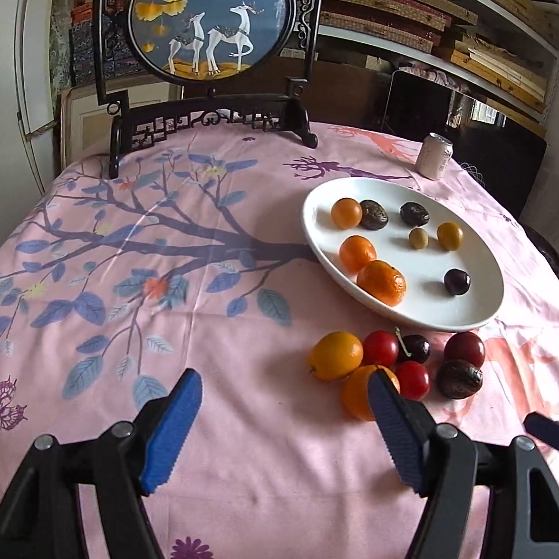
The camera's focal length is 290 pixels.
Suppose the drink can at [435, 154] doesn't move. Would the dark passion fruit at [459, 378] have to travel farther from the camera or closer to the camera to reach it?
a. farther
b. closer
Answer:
a
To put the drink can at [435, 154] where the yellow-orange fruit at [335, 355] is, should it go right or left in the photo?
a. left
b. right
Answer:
a
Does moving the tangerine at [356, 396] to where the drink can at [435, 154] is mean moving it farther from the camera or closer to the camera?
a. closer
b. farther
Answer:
b
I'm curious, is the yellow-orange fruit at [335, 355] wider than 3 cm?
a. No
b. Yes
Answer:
b
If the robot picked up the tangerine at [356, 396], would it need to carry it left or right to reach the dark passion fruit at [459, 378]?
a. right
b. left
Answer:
a
